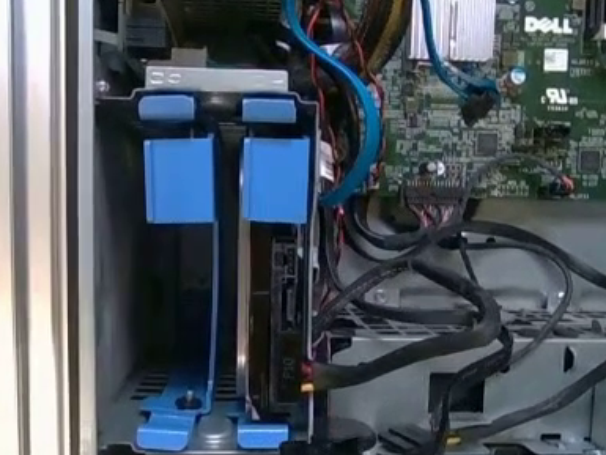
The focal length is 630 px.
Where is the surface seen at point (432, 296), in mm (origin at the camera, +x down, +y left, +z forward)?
(39, -72, 353)

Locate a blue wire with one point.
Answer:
[370,117]

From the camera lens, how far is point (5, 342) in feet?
1.083

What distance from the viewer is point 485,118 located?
34.6cm

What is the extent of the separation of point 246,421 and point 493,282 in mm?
207

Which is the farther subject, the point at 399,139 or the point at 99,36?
the point at 399,139

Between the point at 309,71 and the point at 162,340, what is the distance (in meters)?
0.158

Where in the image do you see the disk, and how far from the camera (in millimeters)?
(277, 306), 204 millimeters

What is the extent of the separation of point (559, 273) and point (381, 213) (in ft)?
0.365

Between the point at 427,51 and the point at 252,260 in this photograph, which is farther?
the point at 427,51

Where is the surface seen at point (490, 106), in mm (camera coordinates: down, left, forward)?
(-64, -99, 344)

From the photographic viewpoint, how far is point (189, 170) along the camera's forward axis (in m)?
0.196

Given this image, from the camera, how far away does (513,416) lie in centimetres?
26.0

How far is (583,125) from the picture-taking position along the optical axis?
354 millimetres

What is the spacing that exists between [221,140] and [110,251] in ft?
0.188

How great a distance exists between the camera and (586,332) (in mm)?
288

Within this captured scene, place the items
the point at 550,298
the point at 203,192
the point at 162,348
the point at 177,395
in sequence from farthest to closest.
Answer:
the point at 550,298
the point at 162,348
the point at 177,395
the point at 203,192

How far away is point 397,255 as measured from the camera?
1.151 ft

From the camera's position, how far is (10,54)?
0.331 meters
